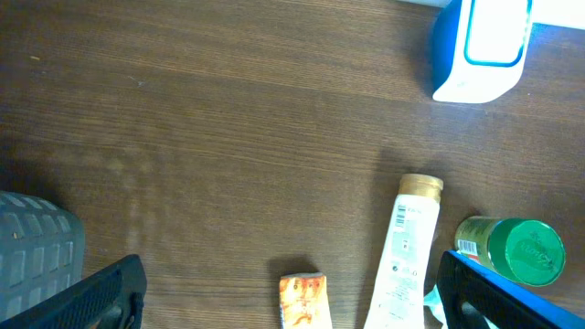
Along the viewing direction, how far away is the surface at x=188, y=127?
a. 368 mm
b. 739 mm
a.
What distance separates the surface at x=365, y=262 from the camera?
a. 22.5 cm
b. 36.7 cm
b.
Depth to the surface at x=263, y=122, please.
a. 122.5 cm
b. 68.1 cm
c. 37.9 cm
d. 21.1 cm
c.
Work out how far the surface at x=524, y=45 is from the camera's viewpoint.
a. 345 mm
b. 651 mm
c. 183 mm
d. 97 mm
a.
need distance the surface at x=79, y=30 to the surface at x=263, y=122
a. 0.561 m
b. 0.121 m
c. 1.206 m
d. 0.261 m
d.
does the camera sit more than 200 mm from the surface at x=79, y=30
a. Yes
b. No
a.
